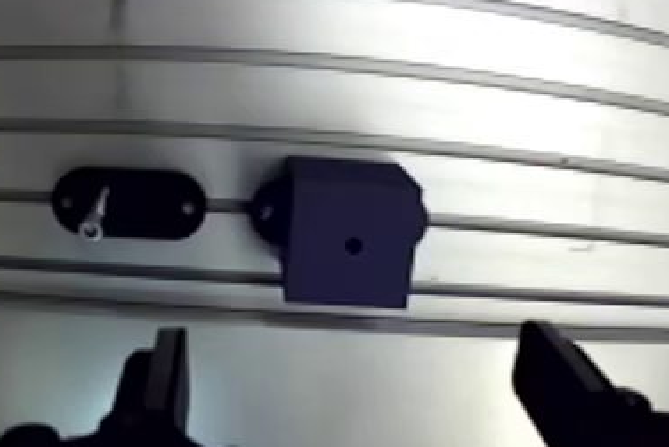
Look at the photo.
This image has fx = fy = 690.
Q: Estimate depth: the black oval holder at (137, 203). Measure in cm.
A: Its depth is about 44 cm.
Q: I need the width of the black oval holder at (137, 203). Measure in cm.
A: That'd be about 5 cm.
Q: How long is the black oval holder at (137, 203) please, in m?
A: I'd put the black oval holder at (137, 203) at 0.11 m.
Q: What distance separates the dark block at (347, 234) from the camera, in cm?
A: I'd estimate 39 cm.
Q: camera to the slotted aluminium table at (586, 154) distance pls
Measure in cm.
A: About 43 cm.
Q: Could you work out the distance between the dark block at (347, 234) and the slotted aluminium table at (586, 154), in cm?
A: Looks like 20 cm.
